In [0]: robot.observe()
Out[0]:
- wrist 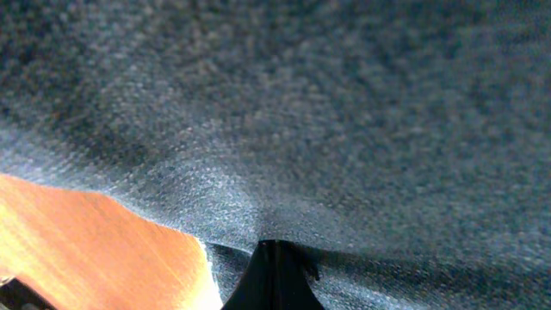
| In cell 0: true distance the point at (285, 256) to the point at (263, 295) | 2 cm |
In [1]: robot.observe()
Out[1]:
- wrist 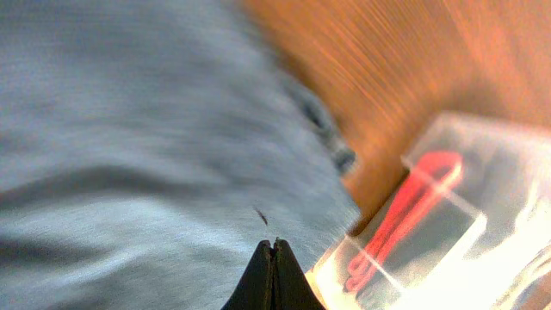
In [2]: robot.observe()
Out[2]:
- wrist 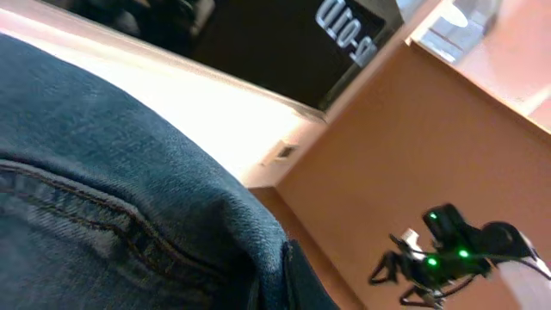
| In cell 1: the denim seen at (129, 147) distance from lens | 16 cm |
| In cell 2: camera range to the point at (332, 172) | 112 cm |
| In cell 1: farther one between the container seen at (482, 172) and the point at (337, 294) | the point at (337, 294) |
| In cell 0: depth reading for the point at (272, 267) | 7 cm |
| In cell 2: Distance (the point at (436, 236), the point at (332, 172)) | 59 cm |
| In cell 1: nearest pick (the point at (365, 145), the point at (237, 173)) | the point at (237, 173) |
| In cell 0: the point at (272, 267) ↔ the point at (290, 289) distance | 1 cm |
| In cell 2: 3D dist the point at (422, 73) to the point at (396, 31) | 18 cm |
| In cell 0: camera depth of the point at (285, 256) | 8 cm |
